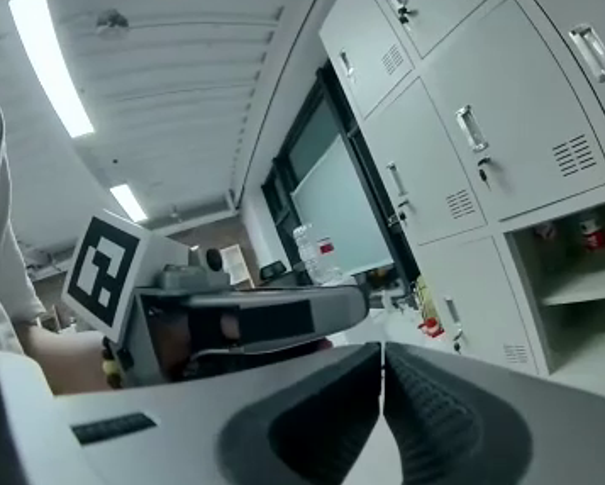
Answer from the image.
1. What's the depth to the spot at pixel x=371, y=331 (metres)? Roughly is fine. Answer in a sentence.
From where the picture was taken, the spot at pixel x=371, y=331 is about 1.7 meters away.
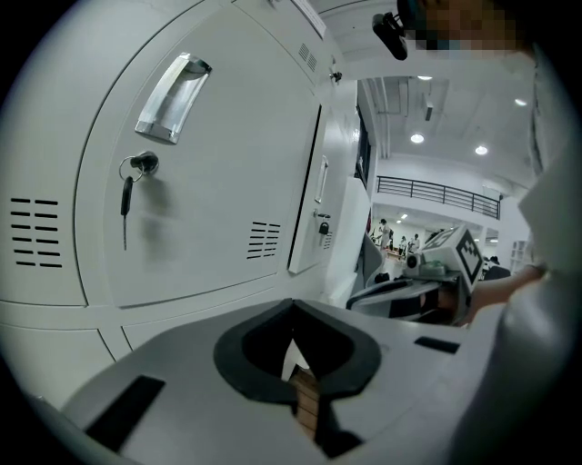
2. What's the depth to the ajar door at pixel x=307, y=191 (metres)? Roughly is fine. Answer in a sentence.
From where the picture was taken, the ajar door at pixel x=307, y=191 is about 0.3 meters away.
